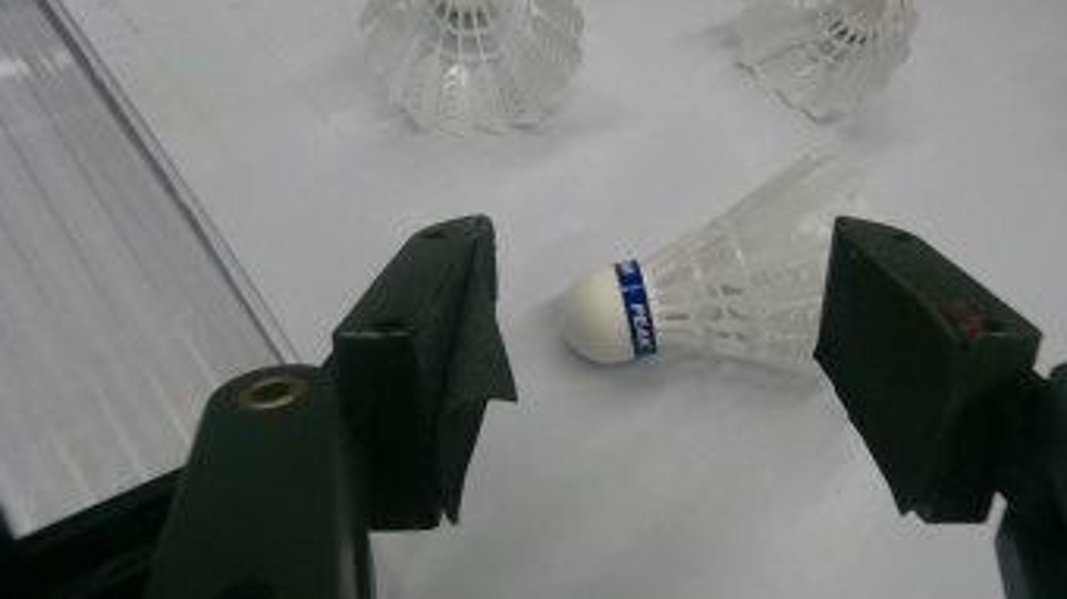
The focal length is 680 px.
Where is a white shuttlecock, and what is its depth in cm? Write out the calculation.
Location: (472, 17)
Opposite edges: (368, 36), (579, 36)
Span in pixels = 579 - 368 = 211 px
Real span: about 6.6 cm
Depth = focal length * real span / span in pixels = 680 * 6.6 / 211 = 21.3 cm
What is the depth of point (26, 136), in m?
0.189
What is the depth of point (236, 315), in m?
0.175
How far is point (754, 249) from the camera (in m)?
0.166
